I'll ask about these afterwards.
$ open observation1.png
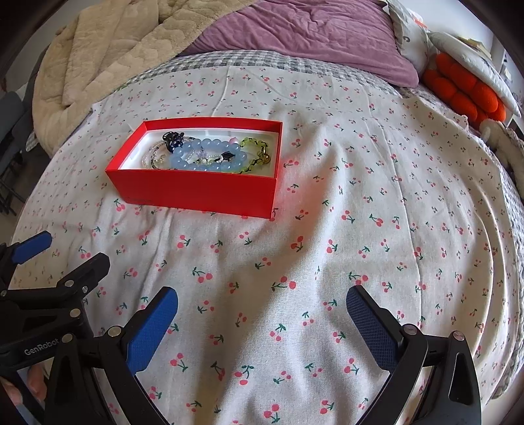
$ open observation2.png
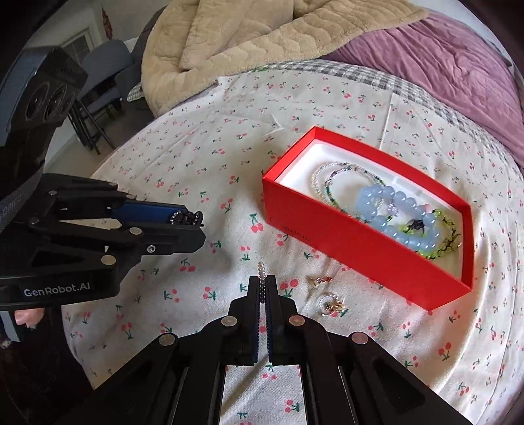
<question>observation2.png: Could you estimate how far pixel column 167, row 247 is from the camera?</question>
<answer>Maybe 105 millimeters.</answer>
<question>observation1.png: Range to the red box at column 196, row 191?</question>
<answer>About 174 millimeters.</answer>
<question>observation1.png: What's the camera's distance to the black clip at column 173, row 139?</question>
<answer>Around 184 millimeters.</answer>
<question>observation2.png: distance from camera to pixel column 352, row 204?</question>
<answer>I'd estimate 144 millimeters.</answer>
